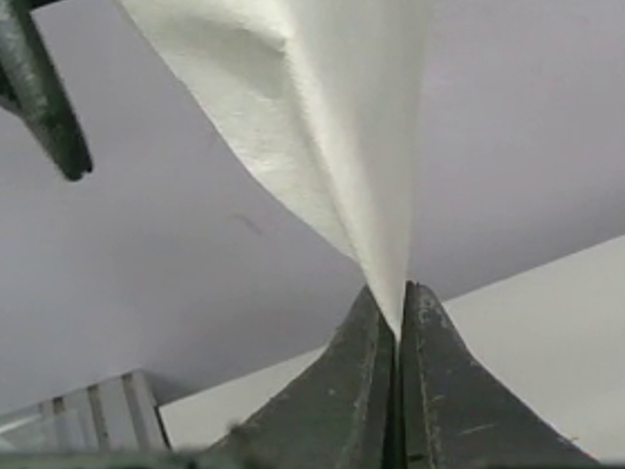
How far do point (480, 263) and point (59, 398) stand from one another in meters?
0.411

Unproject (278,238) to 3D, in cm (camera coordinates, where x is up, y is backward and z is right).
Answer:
(-0.3, -78.3, -2.8)

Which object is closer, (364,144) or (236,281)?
(364,144)

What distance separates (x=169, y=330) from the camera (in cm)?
79.1

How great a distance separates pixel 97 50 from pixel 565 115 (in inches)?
17.08

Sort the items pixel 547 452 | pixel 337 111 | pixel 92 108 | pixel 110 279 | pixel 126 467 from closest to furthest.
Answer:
pixel 126 467 → pixel 547 452 → pixel 337 111 → pixel 92 108 → pixel 110 279

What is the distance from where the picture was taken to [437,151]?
79.3 cm

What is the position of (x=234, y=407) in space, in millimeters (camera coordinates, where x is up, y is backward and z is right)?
(-145, -754, -64)

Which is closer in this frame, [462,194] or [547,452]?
[547,452]

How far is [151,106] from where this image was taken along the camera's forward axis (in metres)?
0.688

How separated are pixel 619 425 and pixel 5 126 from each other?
1.685 ft

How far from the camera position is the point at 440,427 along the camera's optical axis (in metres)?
0.085

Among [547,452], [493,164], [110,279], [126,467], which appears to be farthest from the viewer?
[493,164]

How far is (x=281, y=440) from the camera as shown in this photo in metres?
0.084

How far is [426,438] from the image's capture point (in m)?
0.084

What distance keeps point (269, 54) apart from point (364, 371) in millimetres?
50

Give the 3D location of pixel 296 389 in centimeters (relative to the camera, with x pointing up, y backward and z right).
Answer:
(-1.7, -9.9, -0.2)

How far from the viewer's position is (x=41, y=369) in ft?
2.521

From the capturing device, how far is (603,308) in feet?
2.551

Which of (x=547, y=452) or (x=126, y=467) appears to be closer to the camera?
(x=126, y=467)

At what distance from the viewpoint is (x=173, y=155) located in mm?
715

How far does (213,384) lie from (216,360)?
0.029 metres

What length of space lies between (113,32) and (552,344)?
44.0 centimetres
